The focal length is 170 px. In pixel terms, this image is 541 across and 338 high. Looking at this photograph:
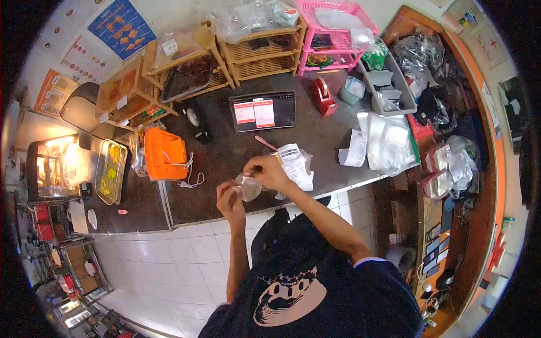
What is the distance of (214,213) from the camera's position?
71.4 cm

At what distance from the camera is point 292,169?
0.59 m

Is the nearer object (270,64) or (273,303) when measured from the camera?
(273,303)

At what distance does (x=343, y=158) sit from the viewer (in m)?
0.68

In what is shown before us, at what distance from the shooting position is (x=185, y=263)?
1.49 metres

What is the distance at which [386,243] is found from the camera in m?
1.29

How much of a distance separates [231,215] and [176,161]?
33.7 centimetres

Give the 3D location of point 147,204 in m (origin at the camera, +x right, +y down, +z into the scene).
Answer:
(-0.629, 0.192, 0.706)

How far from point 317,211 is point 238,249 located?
24.1 cm

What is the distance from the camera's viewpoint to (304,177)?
1.966ft

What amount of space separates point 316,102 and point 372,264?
65.8cm

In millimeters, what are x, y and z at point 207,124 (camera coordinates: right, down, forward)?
(-284, -196, 740)

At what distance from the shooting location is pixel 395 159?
673mm

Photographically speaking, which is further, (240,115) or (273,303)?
(240,115)

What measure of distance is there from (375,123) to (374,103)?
95 mm

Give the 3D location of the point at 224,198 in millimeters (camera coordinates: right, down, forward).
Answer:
(-123, 87, 456)

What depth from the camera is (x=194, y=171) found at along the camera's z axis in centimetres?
72.7

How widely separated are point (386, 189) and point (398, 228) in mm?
427

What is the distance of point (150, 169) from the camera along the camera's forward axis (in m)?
0.51

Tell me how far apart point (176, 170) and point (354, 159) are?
72.3 cm
